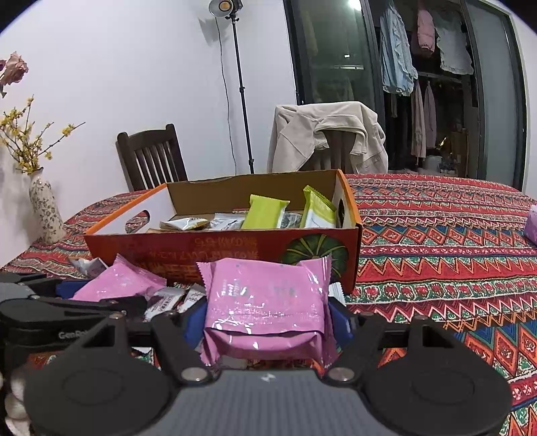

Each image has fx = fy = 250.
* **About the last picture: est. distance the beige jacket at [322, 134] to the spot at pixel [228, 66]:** 1.030 metres
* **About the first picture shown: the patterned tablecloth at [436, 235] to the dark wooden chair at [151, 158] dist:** 1.082 metres
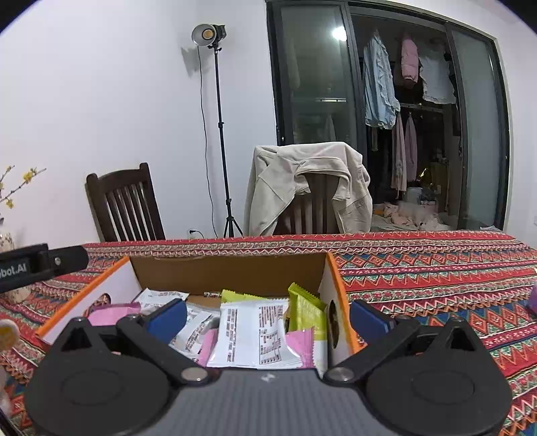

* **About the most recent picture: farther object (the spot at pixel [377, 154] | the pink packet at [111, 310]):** the spot at pixel [377, 154]
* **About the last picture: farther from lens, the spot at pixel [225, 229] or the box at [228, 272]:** the spot at pixel [225, 229]
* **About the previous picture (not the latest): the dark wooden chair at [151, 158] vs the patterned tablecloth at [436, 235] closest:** the patterned tablecloth
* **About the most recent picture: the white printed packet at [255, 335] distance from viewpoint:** 0.180 metres
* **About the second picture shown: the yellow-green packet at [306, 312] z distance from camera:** 0.247 metres
